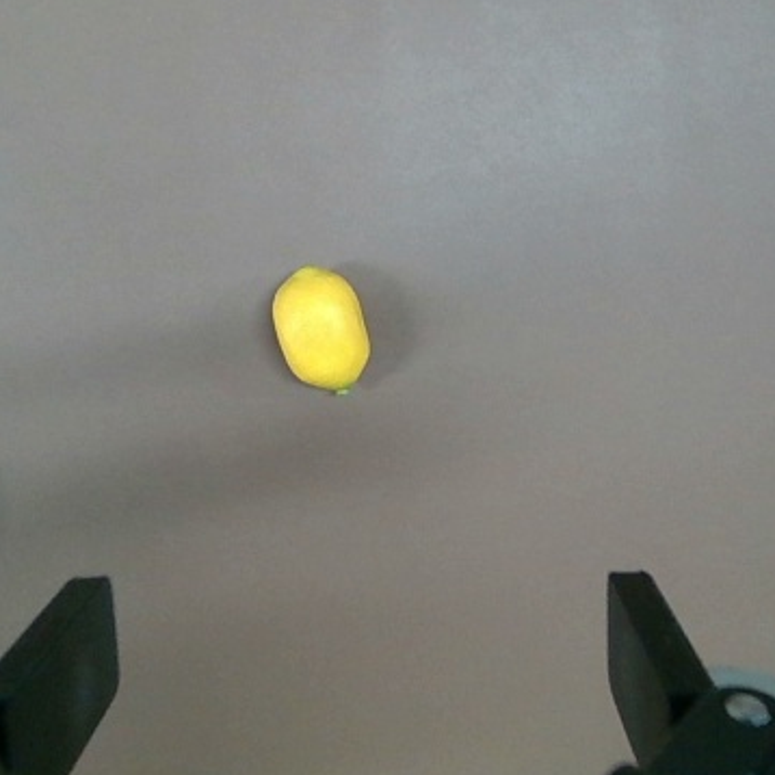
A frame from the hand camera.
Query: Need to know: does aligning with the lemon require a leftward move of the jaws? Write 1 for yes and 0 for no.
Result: 1
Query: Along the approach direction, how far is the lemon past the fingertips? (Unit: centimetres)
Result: Looks like 39 cm.
